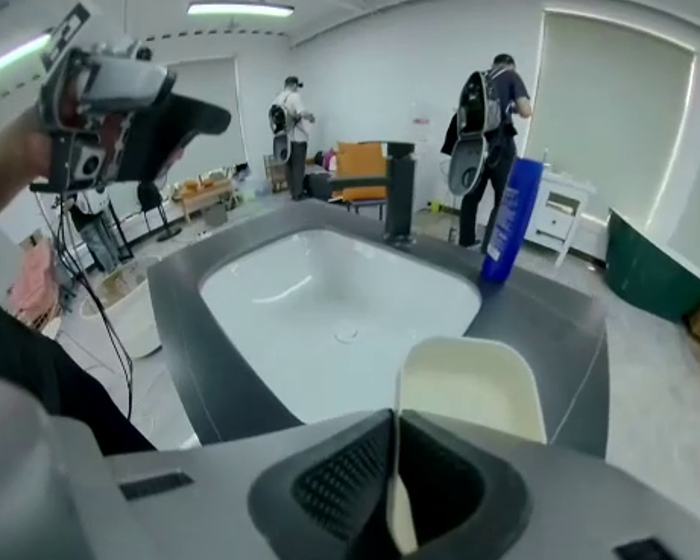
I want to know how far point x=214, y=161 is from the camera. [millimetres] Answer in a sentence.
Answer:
The distance from the camera to point x=214, y=161 is 3862 mm.
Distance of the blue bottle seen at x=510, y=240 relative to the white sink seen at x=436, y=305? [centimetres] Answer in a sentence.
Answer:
Going straight from the white sink seen at x=436, y=305 to the blue bottle seen at x=510, y=240 covers 14.1 cm.
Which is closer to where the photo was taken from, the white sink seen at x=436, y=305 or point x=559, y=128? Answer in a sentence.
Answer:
Of the two, the white sink seen at x=436, y=305 and point x=559, y=128, the one nearest the camera is the white sink seen at x=436, y=305.
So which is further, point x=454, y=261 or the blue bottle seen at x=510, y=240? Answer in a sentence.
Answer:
Of point x=454, y=261 and the blue bottle seen at x=510, y=240, the more remote from the camera is point x=454, y=261.
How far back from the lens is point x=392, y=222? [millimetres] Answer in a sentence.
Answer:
In this image, the depth of point x=392, y=222 is roughly 420 mm.
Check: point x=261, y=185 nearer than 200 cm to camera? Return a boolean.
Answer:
false
